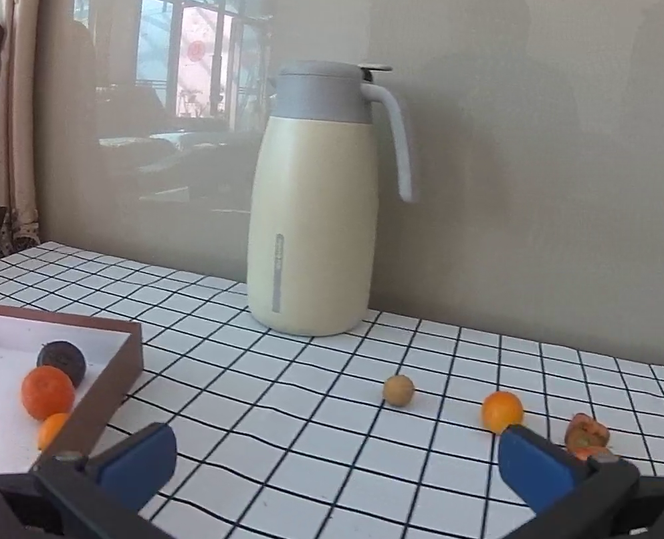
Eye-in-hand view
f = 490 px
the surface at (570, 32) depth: 45.4cm
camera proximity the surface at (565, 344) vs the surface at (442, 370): the surface at (442, 370)
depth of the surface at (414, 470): 31.9cm
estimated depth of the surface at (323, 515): 27.4cm
